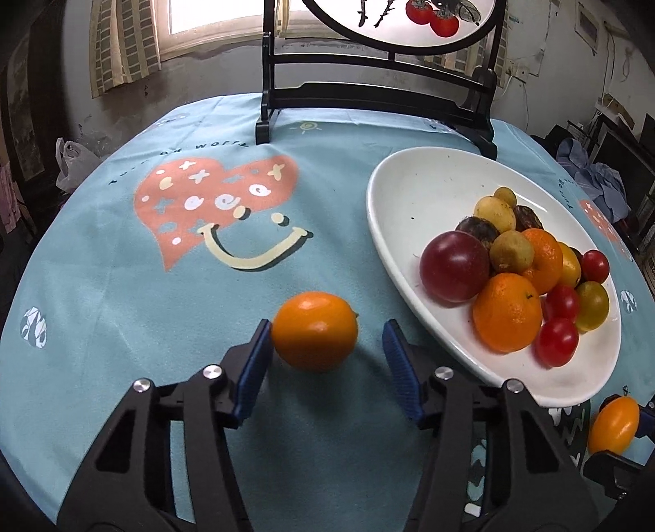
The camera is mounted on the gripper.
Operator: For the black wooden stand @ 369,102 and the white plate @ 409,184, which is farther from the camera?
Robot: black wooden stand
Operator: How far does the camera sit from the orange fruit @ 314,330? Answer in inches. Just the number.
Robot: 3.8
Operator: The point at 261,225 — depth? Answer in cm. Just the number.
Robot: 17.3
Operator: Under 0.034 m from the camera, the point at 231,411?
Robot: No
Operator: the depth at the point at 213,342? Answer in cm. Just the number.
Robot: 11.7
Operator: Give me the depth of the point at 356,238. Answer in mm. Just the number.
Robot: 172
